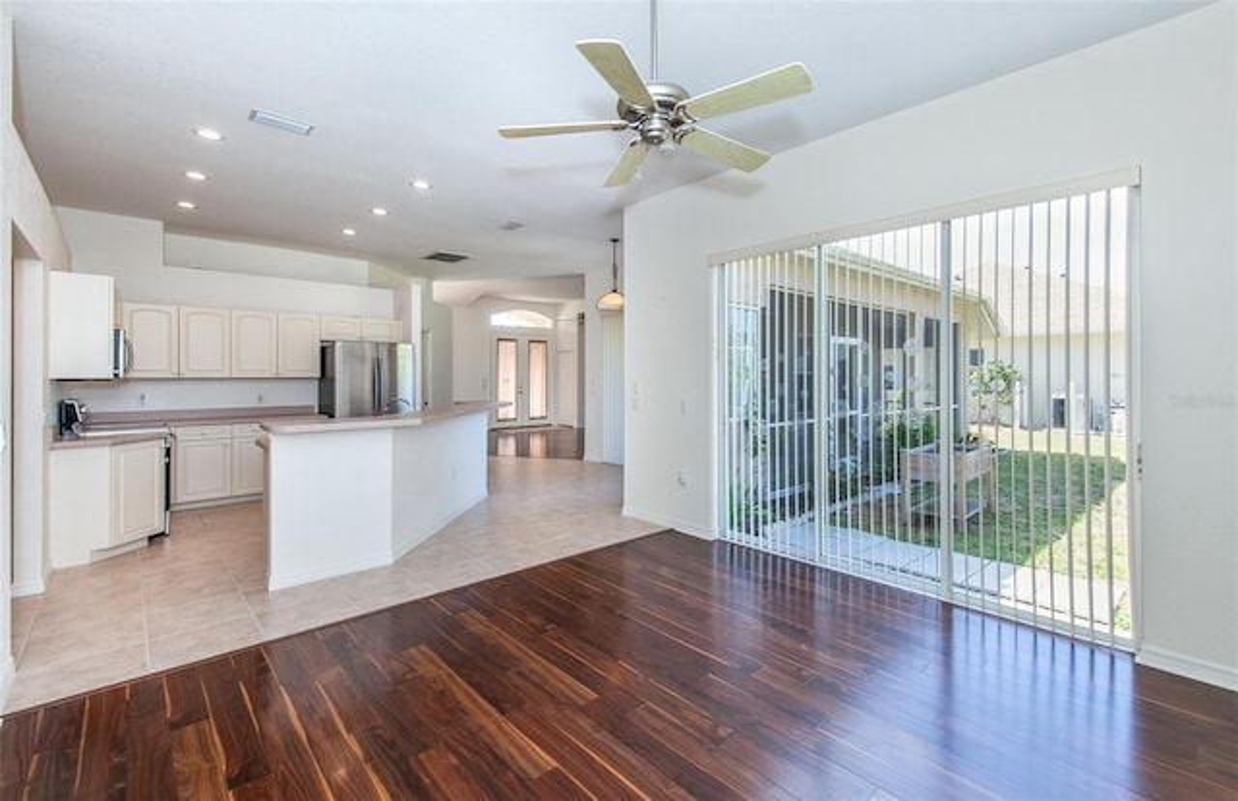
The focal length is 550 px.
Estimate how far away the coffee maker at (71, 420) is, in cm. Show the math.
Edges: (71, 398), (71, 437)
Actual span ≈ 29.8 cm
Span in pixels = 437 − 398 = 39 px
Depth = focal length × actual span / span in pixels = 550 × 29.8 / 39 = 420.3 cm
